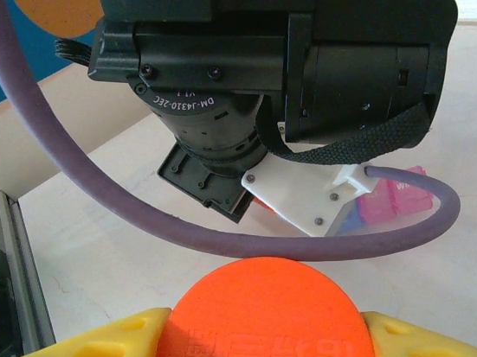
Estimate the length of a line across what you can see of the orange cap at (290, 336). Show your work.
Real size ≈ 4.7 cm
Edges: (162, 336), (369, 336)
Size in pixels = 369 - 162 = 207 px
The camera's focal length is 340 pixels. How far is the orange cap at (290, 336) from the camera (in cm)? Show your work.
Distance from the camera = focal length * real size / size in pixels = 340 * 4.7 / 207 = 7.7 cm
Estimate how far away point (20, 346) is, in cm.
34.8
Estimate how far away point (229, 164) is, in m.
0.21
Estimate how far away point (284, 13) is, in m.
0.12
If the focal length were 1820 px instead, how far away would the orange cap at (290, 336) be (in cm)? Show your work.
Distance from the camera = focal length * real size / size in pixels = 1820 * 4.7 / 207 = 41.3 cm
